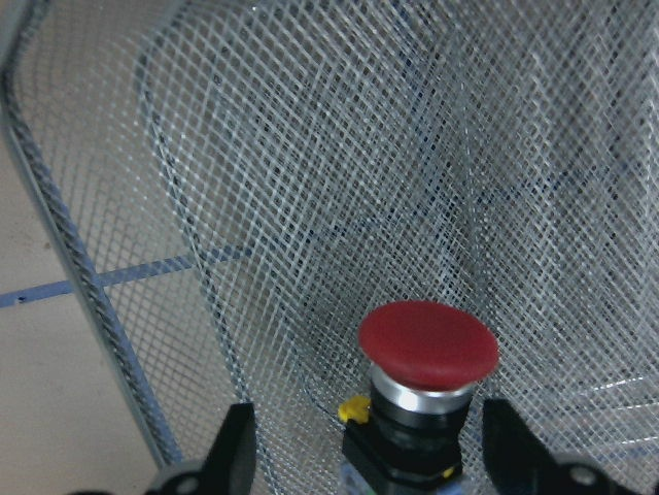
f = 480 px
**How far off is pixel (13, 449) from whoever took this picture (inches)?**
15.6 inches

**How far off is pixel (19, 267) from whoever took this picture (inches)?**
12.9 inches

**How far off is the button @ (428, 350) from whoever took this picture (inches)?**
7.5 inches

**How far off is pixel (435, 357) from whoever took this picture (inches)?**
7.4 inches

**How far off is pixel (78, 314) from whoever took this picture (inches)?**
13.5 inches

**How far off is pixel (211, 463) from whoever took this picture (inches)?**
4.7 inches

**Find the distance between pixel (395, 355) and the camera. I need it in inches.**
7.5 inches

